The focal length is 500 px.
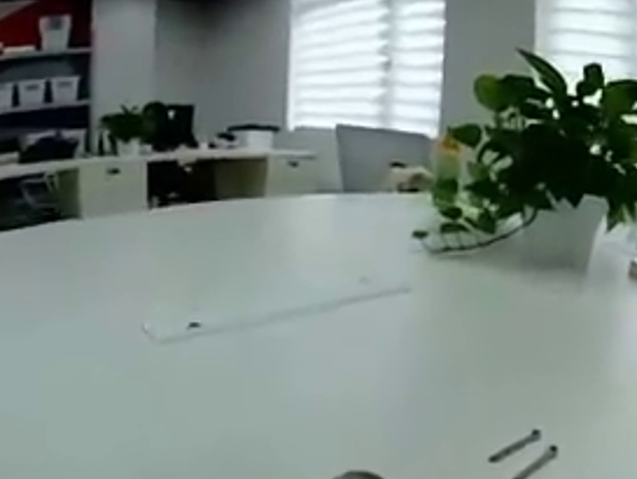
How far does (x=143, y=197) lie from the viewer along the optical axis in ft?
9.036

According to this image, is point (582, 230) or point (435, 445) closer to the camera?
point (435, 445)

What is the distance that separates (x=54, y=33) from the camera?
4.371 meters

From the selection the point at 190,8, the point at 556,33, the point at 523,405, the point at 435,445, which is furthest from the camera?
the point at 190,8

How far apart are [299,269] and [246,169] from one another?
2.898m

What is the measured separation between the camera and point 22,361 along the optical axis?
321 millimetres

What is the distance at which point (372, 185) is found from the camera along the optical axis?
67.90 inches

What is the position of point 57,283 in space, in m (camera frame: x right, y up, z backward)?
(-0.294, -0.039, -0.503)

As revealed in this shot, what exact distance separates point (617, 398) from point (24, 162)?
3.722 m

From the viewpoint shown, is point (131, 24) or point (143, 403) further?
point (131, 24)

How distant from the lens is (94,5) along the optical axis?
461.7cm

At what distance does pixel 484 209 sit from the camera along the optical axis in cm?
79.5

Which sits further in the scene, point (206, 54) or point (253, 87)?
point (206, 54)

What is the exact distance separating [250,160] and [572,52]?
216.7 cm

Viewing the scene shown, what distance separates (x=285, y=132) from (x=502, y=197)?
364.0 centimetres

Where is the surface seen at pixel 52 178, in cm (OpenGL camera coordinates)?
(-218.5, 62.0, -372.5)

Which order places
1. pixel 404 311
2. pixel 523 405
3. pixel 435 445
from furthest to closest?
pixel 404 311 → pixel 523 405 → pixel 435 445

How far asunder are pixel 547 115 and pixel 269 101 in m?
4.027

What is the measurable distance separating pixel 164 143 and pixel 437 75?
6.523ft

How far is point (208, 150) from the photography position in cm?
334.9

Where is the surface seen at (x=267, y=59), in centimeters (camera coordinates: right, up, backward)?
(-43.8, 175.9, -454.3)

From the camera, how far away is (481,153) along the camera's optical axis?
2.523 ft

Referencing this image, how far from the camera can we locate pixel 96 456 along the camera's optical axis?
0.227 metres
